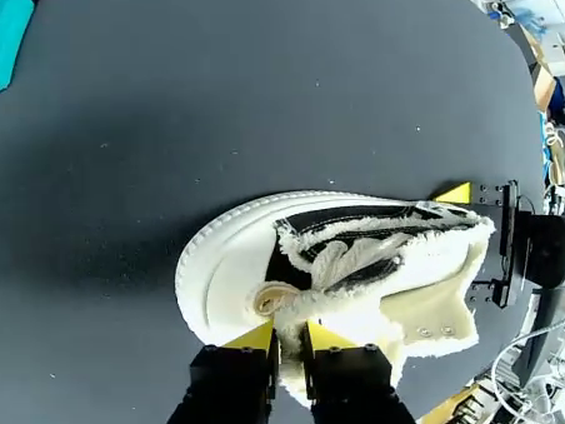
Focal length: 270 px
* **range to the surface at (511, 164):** 286 mm
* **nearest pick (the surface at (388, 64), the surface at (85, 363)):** the surface at (85, 363)
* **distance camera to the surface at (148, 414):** 156 mm
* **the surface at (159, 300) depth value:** 159 mm
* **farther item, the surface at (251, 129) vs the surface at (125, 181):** the surface at (251, 129)
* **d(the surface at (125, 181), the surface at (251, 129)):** 90 mm
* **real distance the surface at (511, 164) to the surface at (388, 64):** 275 mm
